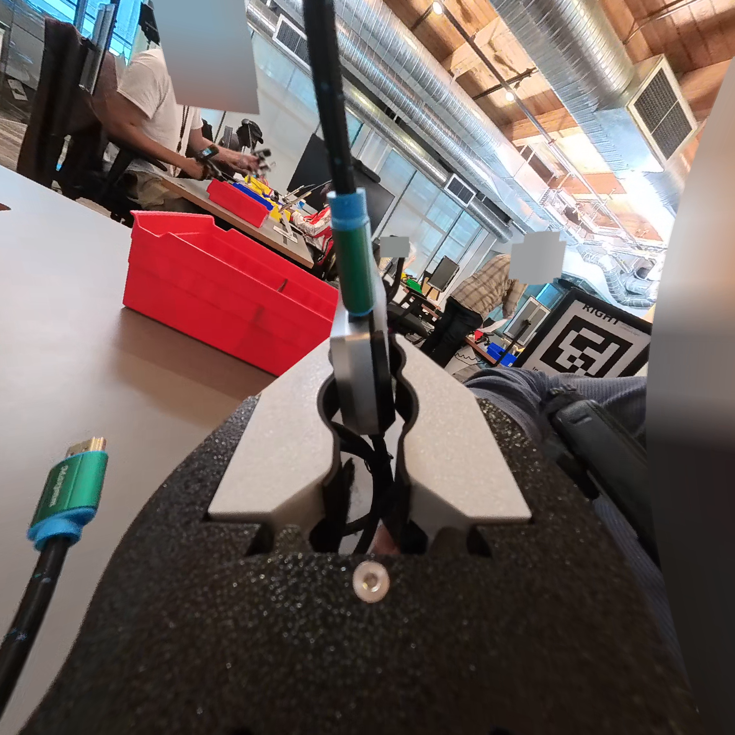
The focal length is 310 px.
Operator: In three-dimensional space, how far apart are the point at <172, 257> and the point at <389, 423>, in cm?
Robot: 32.2 centimetres.
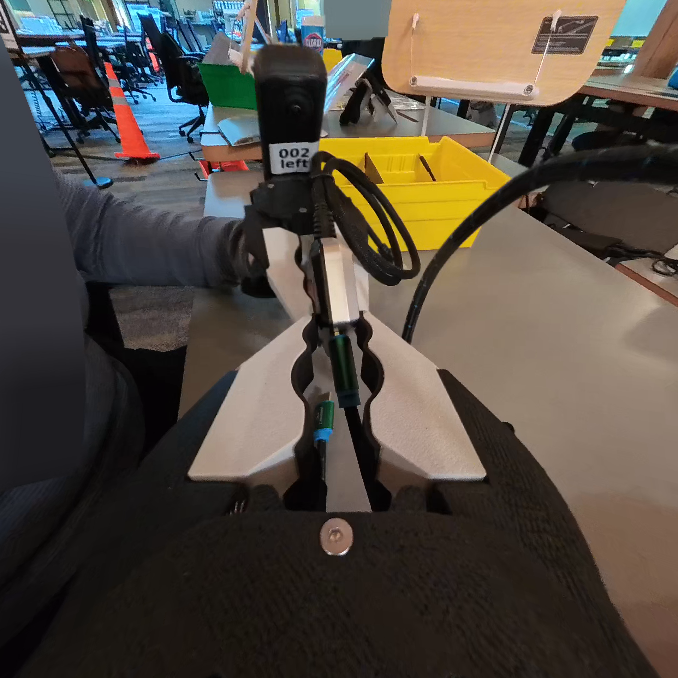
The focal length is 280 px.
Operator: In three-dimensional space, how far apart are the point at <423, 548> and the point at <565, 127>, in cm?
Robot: 276.5 centimetres.
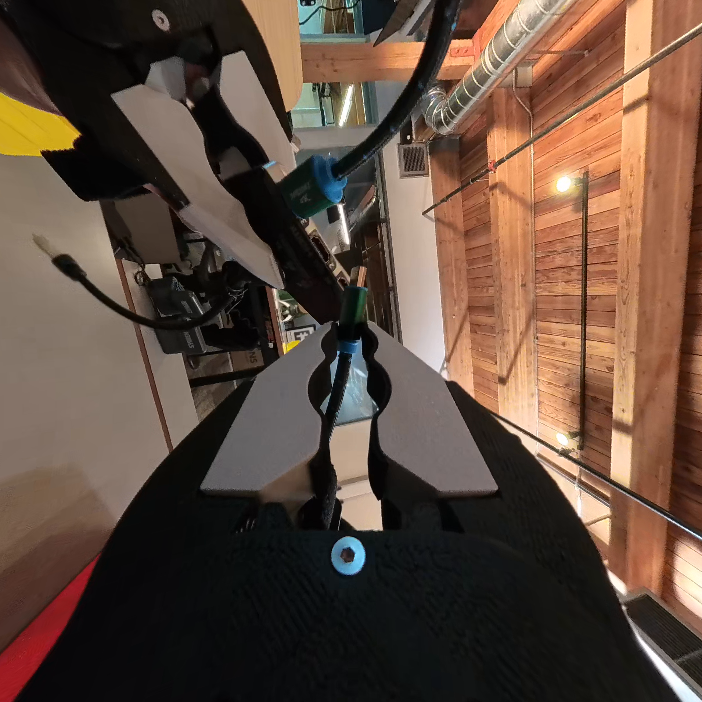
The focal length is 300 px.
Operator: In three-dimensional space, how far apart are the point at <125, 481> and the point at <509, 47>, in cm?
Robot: 300.2 centimetres.
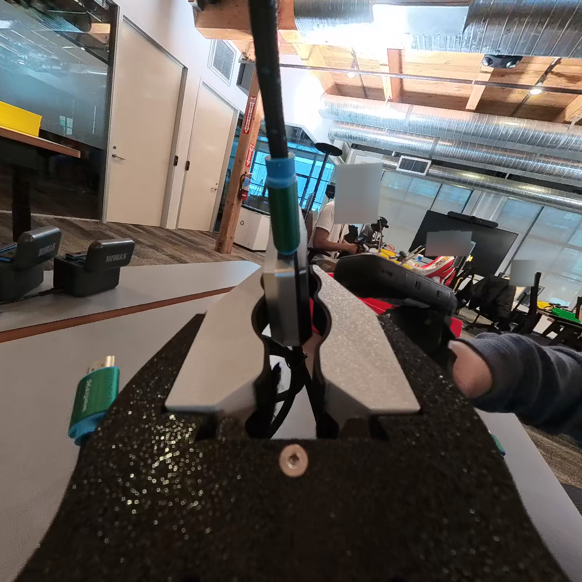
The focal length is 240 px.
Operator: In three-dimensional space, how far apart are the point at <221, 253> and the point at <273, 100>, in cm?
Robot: 396.1 centimetres.
